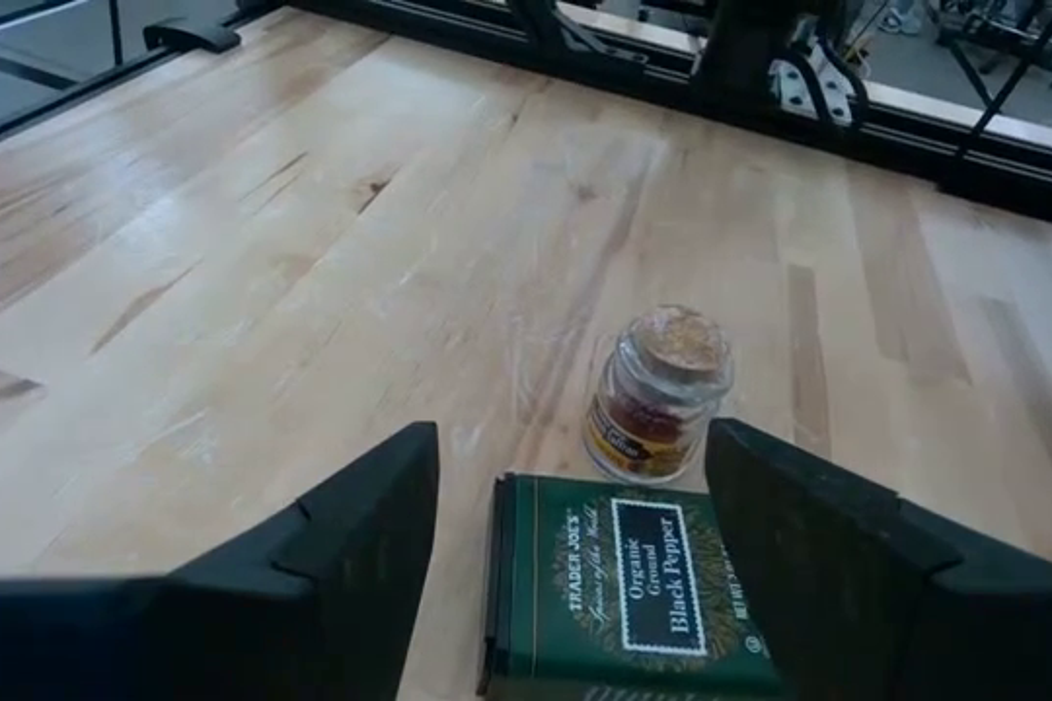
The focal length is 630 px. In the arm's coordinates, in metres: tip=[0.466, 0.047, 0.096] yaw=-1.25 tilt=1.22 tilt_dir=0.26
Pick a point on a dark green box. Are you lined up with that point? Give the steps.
Dark green box: pixel (618, 616)
Spot straight below the gripper: (513, 631)
Gap right in the picture ≈ 0.026 m
Gap up in the picture ≈ 0.005 m
Picture right, in the arm's axes = (cos(yaw), sin(yaw)) = (cos(-1.25), sin(-1.25)) = (0.315, -0.949)
Picture up, in the arm's axes = (-sin(yaw), cos(yaw)) = (0.949, 0.315)
Move = gap right × picture right + gap up × picture up = 0.026 × (0.315, -0.949) + 0.005 × (0.949, 0.315) = (0.013, -0.023) m
New position = tip + move = (0.466, 0.047) + (0.013, -0.023) = (0.479, 0.024) m
Distance to move = √(0.013² + (-0.023)²) = 0.026 m
Lined up (within 0.02 m)? 0.026 ≥ 0.02, so no
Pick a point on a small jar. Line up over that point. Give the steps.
Small jar: pixel (665, 382)
Spot straight below the gripper: (513, 631)
Gap right in the picture ≈ 0.043 m
Gap up in the picture ≈ 0.070 m
Picture right, in the arm's axes = (cos(yaw), sin(yaw)) = (cos(-1.25), sin(-1.25)) = (0.315, -0.949)
Picture up, in the arm's axes = (-sin(yaw), cos(yaw)) = (0.949, 0.315)
Move = gap right × picture right + gap up × picture up = 0.043 × (0.315, -0.949) + 0.070 × (0.949, 0.315) = (0.080, -0.019) m
New position = tip + move = (0.466, 0.047) + (0.080, -0.019) = (0.546, 0.028) m
Distance to move = √(0.080² + (-0.019)²) = 0.082 m
Lined up before the move (within 0.02 m)? 0.082 ≥ 0.02, so no
